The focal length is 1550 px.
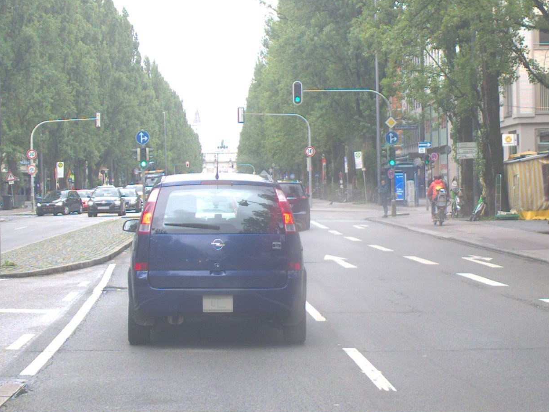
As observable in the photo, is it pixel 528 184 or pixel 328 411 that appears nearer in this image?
pixel 328 411

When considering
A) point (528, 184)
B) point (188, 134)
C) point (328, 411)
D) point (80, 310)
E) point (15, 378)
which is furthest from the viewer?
point (188, 134)

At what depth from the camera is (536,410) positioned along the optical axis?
34.3 feet

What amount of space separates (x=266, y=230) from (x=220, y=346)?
3.72 ft

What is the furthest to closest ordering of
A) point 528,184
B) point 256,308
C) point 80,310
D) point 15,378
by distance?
point 528,184, point 80,310, point 256,308, point 15,378

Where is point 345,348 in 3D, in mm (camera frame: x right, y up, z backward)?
(649, -1289, -14130)

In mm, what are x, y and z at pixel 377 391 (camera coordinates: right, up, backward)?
(754, -1347, -11332)

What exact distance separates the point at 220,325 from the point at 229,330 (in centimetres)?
45

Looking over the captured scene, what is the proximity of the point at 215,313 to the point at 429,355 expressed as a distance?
1.92 meters

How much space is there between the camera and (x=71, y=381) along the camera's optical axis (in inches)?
470

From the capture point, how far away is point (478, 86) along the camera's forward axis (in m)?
57.2

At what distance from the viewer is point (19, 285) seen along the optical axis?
22.5 metres

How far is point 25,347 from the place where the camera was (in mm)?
14222

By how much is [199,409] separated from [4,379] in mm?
2264

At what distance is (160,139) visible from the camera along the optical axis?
226ft

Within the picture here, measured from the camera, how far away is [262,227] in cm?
1369

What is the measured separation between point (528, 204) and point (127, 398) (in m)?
46.3

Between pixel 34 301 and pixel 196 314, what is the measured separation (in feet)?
21.2

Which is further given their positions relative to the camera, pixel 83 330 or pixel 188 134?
pixel 188 134

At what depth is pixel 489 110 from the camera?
57.2m

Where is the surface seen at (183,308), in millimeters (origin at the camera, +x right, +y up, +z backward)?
(-804, -897, -13608)

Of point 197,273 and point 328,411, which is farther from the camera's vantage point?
point 197,273

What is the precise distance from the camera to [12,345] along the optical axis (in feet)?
47.0
